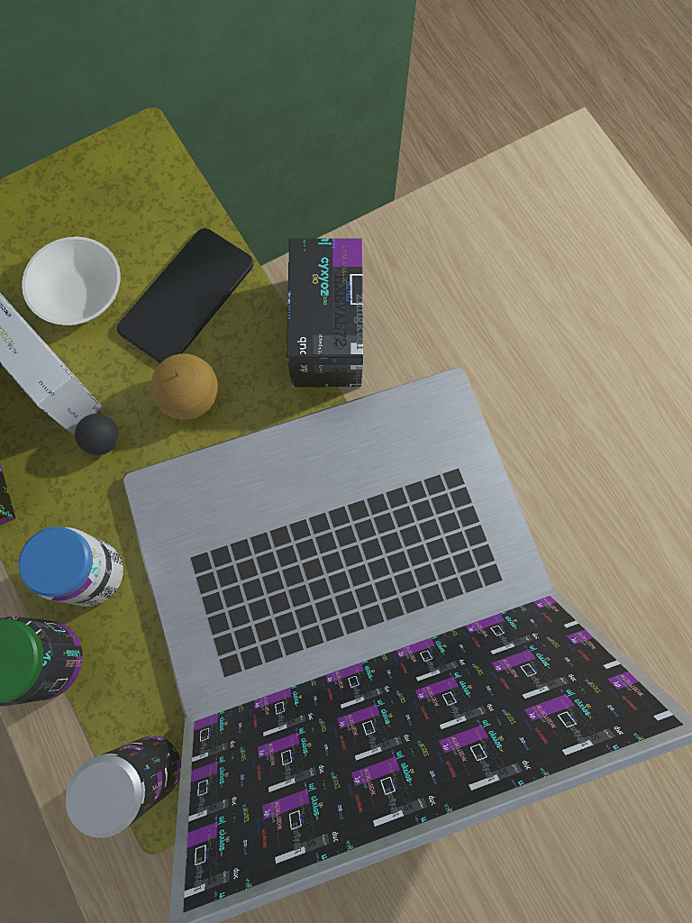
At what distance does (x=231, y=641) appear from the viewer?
25.35 inches

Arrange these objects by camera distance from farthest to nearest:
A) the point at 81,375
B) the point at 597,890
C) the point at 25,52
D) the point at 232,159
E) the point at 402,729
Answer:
1. the point at 232,159
2. the point at 25,52
3. the point at 81,375
4. the point at 597,890
5. the point at 402,729

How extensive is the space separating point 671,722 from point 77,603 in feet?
1.543

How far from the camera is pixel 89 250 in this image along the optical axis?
0.739 meters

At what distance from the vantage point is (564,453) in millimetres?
704

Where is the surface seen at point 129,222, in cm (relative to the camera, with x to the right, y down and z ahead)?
(-22.9, -25.3, 76.7)

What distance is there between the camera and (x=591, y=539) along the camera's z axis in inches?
26.86

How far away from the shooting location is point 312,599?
2.147 ft

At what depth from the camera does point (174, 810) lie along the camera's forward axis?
62.0 cm

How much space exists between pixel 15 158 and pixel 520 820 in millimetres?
952

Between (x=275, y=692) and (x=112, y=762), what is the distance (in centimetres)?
15.8

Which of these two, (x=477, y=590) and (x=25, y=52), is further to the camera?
(x=25, y=52)

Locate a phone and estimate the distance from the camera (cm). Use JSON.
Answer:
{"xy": [186, 296], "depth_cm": 73.6}

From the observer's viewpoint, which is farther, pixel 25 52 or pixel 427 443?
pixel 25 52

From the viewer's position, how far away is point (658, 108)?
1838 millimetres

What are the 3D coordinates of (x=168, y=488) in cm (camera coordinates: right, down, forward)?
(-16.6, 2.6, 68.1)

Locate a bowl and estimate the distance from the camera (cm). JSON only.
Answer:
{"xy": [71, 280], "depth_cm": 74.5}

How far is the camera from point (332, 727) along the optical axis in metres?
0.558

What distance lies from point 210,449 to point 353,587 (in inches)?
7.41
